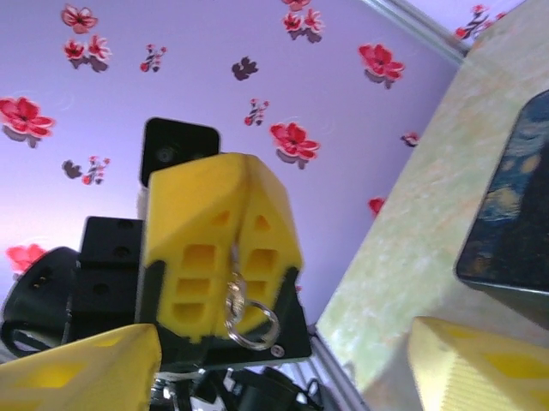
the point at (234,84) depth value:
72.4 cm
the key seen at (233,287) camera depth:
10.3 cm
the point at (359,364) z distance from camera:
45.9 cm
